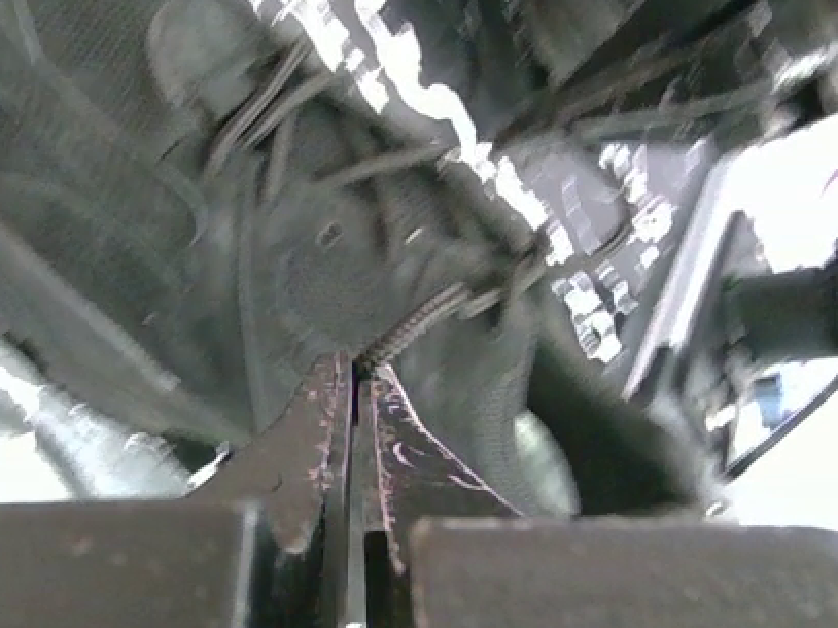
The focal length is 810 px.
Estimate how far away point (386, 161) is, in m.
0.195
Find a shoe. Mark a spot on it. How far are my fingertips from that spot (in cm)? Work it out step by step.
Where the fingertips would meet: pixel (361, 379), depth ≈ 14.9 cm
Shoe: pixel (165, 200), depth ≈ 18.6 cm
Ahead = object depth - fingertip depth = 18.6 - 14.9 = 3.7 cm
Right of the fingertips ≈ -4.6 cm
Down from the fingertips ≈ -3.7 cm
Distance = sqrt(ahead^2 + right^2 + down^2) = sqrt(3.7^2 + (-4.6)^2 + (-3.7)^2) = 7.0 cm
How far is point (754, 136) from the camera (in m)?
0.271
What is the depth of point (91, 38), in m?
0.180
